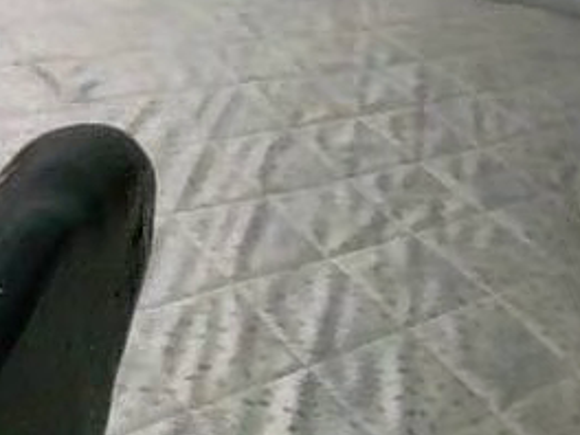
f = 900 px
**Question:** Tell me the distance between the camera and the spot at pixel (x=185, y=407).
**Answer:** approximately 61.6 centimeters

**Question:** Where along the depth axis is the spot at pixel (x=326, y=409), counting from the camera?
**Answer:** approximately 63.5 centimeters

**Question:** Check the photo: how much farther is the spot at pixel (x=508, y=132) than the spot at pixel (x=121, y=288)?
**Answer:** approximately 91.1 centimeters

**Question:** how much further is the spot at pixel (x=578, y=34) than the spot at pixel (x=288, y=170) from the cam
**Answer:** approximately 42.3 centimeters

